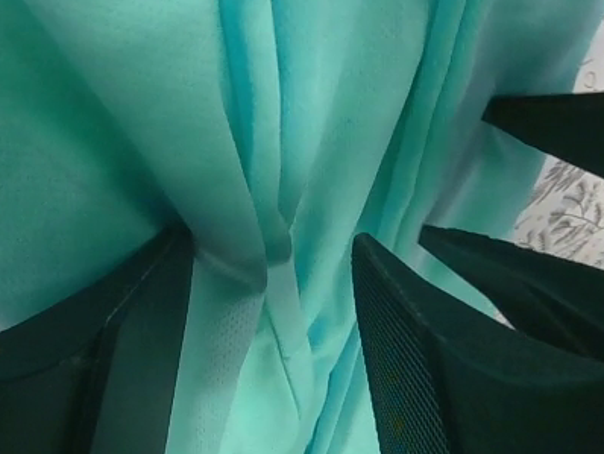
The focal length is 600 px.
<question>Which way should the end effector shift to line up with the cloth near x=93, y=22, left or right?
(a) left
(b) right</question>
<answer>(a)</answer>
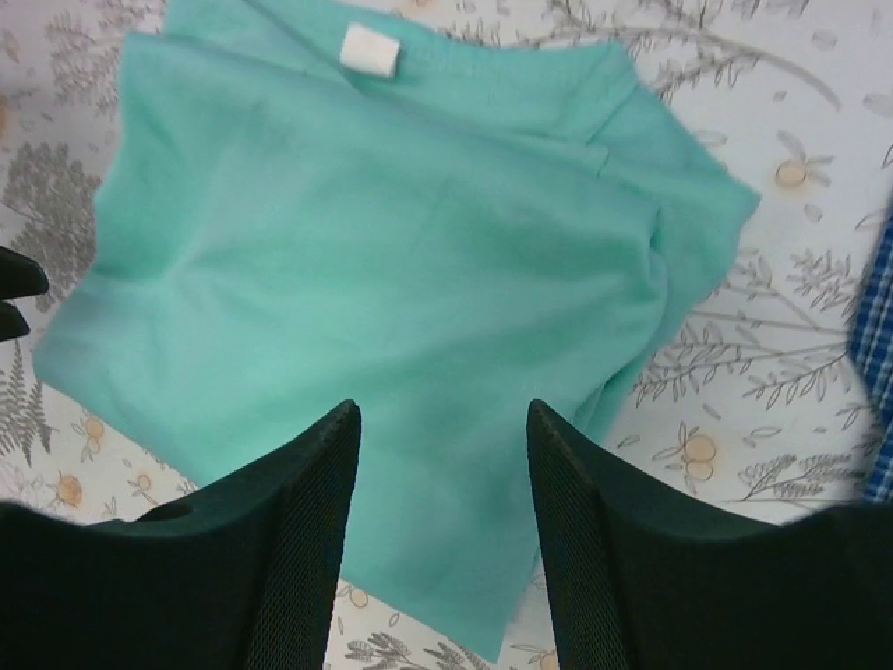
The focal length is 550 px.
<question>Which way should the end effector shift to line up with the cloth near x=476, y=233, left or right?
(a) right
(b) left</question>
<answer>(a)</answer>
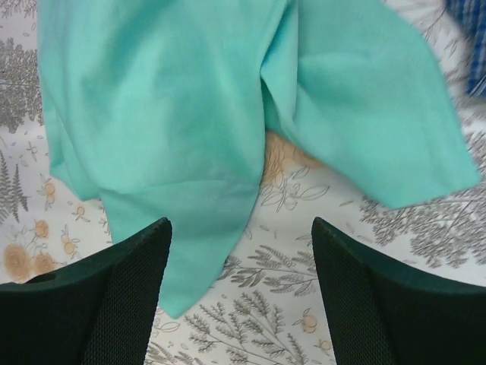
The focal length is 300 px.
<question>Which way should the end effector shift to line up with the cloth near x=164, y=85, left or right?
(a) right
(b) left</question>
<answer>(b)</answer>
